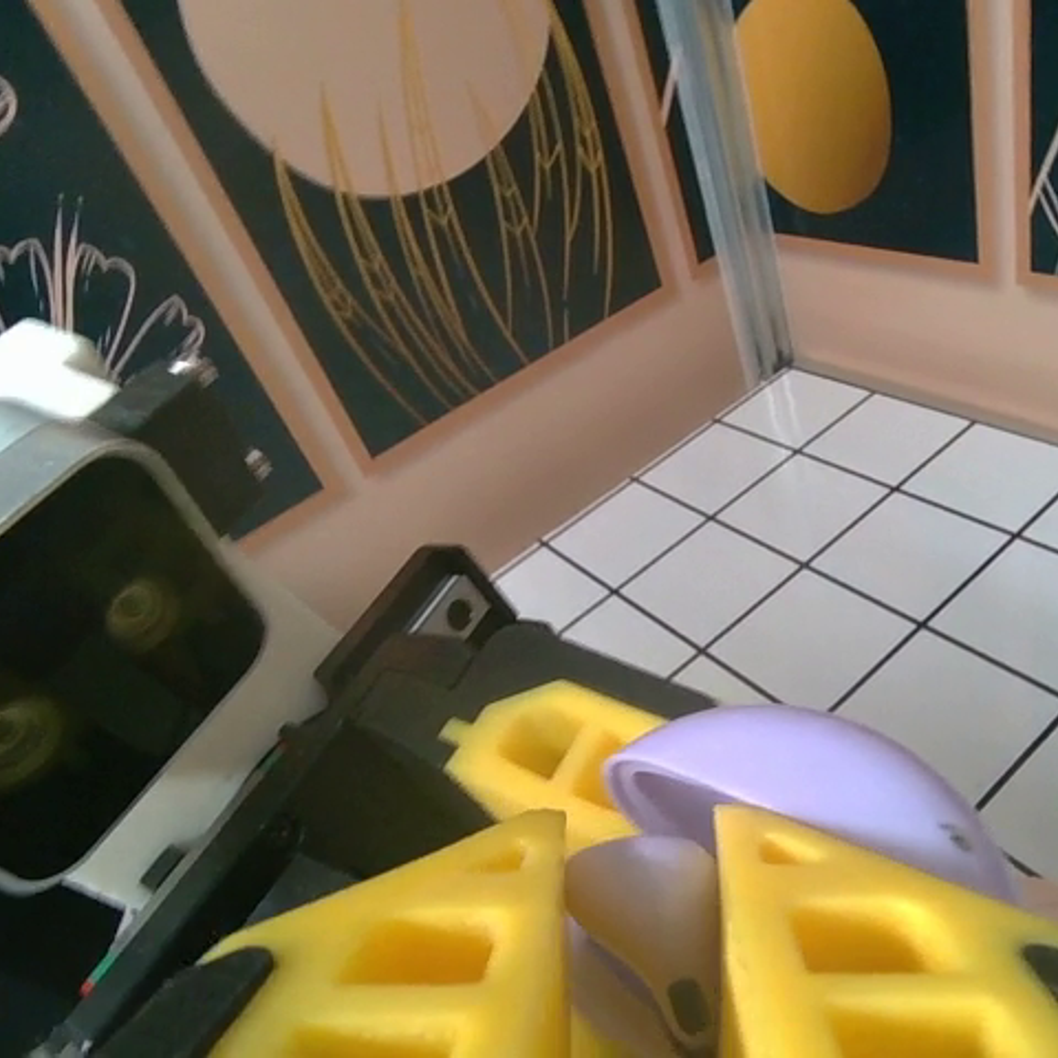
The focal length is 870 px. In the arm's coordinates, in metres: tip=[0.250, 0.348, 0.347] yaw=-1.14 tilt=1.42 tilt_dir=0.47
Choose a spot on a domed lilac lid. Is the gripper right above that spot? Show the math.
Domed lilac lid: at (803, 794)
Where the gripper would land: (644, 859)
Gap right in the image ≈ 0.018 m
Gap up in the image ≈ 0.001 m
Image right, in the arm's axes = (cos(yaw), sin(yaw)) = (cos(-1.14), sin(-1.14)) = (0.418, -0.909)
Image up, in the arm's axes = (-sin(yaw), cos(yaw)) = (0.909, 0.418)
Move = gap right * image right + gap up * image up = 0.018 * (0.418, -0.909) + 0.001 * (0.909, 0.418) = (0.008, -0.016) m
Target = tip + move = (0.250, 0.348) + (0.008, -0.016) = (0.258, 0.332) m
Length of the move = sqrt(0.008^2 + (-0.016)^2) = 0.018 m
Lined up (within 0.02 m)? 0.018 < 0.02, so yes
